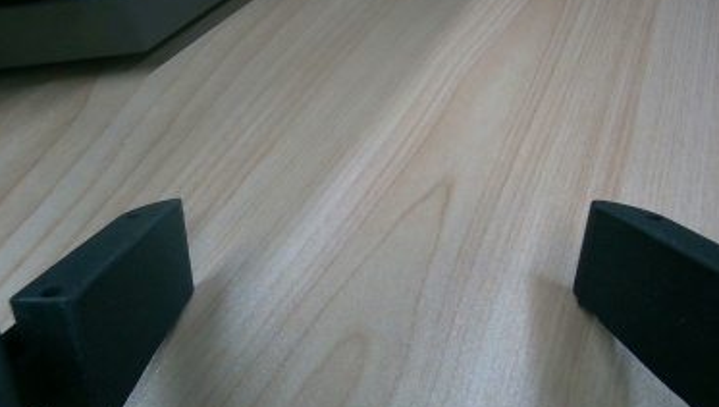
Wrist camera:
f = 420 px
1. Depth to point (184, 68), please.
Around 17.0 cm.
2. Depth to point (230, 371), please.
Around 9.7 cm.
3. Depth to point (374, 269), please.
Around 11.4 cm.
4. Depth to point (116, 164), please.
Around 13.8 cm.
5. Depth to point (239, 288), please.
Around 10.9 cm.
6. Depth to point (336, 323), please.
Around 10.4 cm.
